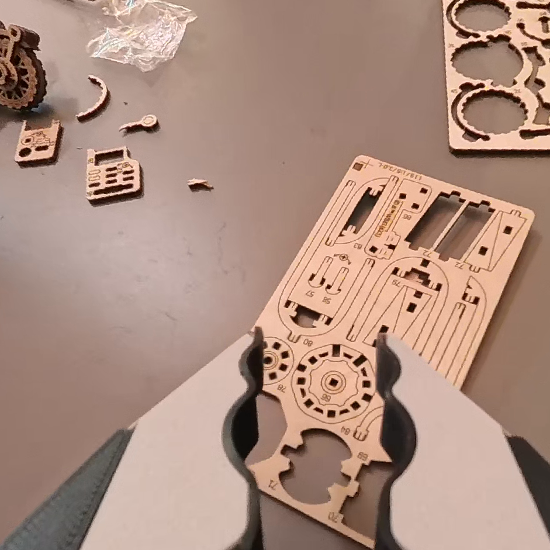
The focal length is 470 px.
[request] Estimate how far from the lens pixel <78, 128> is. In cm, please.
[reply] 30.8 centimeters
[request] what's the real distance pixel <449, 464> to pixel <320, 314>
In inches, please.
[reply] 5.2 inches
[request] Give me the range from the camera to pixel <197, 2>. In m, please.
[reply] 0.363 meters
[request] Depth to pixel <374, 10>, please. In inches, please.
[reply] 13.1 inches
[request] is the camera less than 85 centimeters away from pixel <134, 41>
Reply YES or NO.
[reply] YES
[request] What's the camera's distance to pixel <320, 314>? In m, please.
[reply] 0.207 meters
